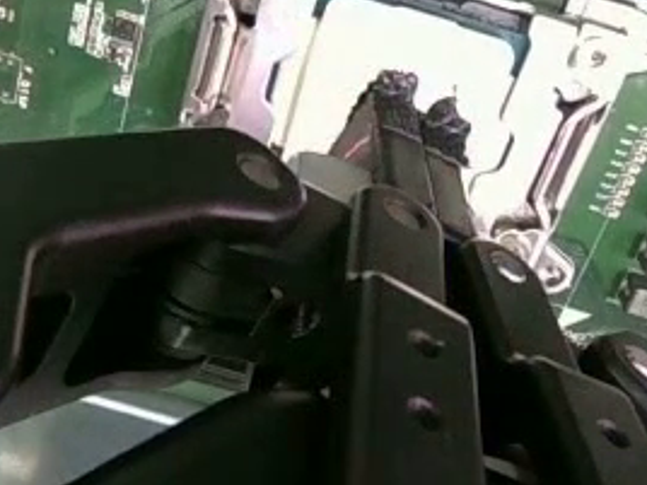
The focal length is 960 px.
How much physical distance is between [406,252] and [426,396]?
3.0cm

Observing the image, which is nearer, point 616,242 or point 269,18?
point 269,18

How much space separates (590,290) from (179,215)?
0.14 m

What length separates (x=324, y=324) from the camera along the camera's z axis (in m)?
0.10

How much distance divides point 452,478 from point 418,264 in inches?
1.49

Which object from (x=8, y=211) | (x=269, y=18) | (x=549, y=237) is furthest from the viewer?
(x=549, y=237)

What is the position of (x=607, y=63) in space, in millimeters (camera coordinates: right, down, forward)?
(56, -35, 189)

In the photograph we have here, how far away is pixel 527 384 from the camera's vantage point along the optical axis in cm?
10.0

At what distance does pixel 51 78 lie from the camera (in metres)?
0.20

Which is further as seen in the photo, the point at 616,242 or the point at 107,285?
the point at 616,242

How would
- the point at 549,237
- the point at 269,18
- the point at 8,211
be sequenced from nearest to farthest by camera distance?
1. the point at 8,211
2. the point at 269,18
3. the point at 549,237

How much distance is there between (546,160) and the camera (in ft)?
0.65

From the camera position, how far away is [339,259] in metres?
0.11

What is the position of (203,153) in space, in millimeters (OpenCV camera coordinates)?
(-14, -10, 110)

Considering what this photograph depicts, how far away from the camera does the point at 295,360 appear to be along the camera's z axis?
102 mm

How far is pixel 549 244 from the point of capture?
0.21 meters

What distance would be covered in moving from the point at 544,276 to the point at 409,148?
82 millimetres

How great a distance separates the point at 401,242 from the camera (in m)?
0.11

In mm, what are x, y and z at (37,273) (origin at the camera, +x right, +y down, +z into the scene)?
(-25, 3, 85)

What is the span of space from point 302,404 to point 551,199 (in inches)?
5.03

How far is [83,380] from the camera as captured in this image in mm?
99

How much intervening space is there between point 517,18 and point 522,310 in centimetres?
8.7
